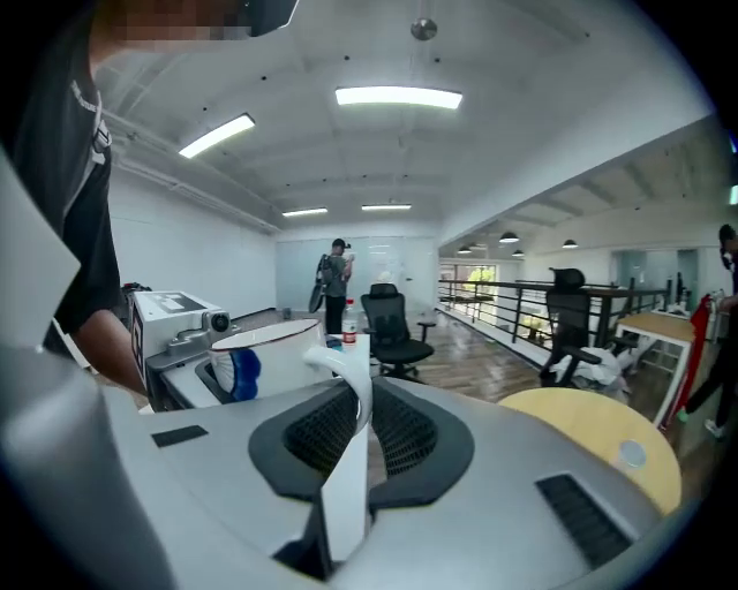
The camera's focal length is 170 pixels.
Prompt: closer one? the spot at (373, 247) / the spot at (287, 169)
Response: spot at (287, 169)

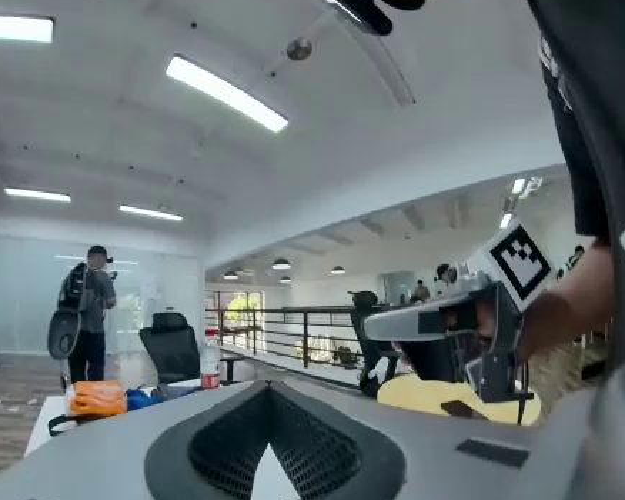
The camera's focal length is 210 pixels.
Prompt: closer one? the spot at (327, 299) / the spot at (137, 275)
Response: spot at (137, 275)

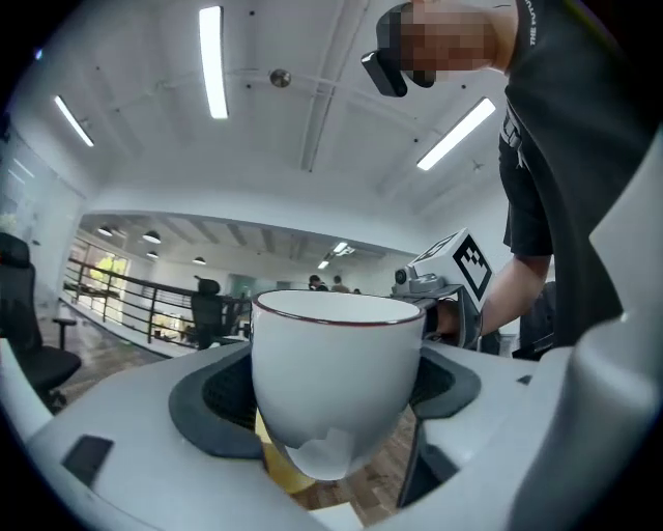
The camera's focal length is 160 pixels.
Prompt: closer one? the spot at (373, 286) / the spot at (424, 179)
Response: spot at (424, 179)

